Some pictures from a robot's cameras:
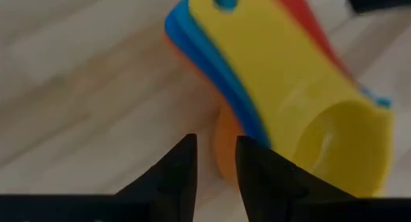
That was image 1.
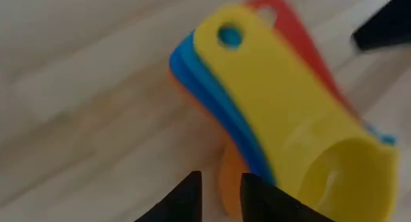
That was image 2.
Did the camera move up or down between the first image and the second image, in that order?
up
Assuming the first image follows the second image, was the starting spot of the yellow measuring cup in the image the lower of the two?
yes
